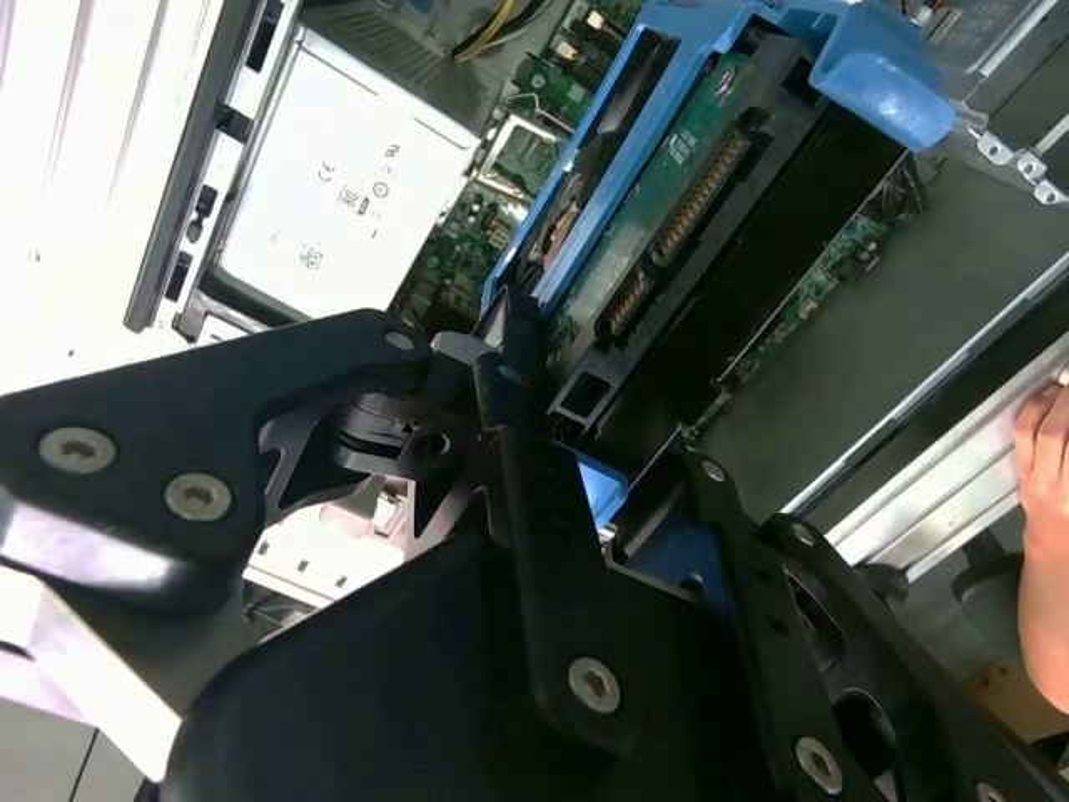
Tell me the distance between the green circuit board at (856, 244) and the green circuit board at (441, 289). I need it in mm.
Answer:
Close to 274mm.
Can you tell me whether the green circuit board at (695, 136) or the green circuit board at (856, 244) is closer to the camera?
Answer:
Should be the green circuit board at (695, 136).
